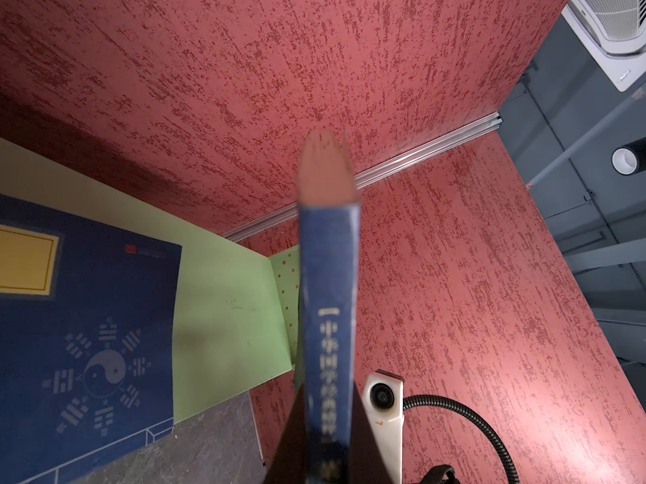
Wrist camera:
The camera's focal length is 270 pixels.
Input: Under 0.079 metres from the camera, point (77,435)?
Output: no
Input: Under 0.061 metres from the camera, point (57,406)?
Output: no
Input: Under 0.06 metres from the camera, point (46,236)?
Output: no
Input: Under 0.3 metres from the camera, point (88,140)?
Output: no
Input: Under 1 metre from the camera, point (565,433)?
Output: yes
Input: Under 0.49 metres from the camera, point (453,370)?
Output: no
